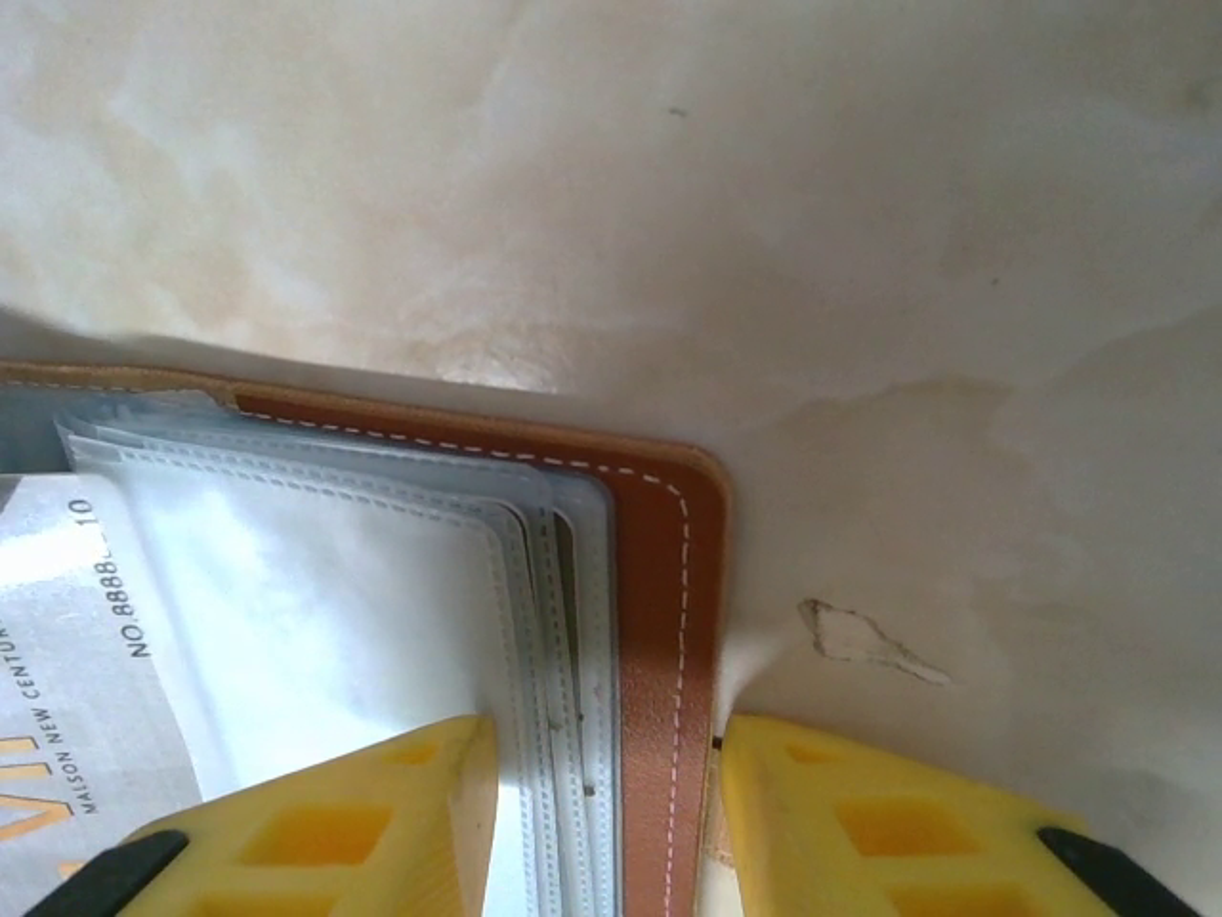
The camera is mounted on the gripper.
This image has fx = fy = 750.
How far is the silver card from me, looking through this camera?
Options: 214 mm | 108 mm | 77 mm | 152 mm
108 mm
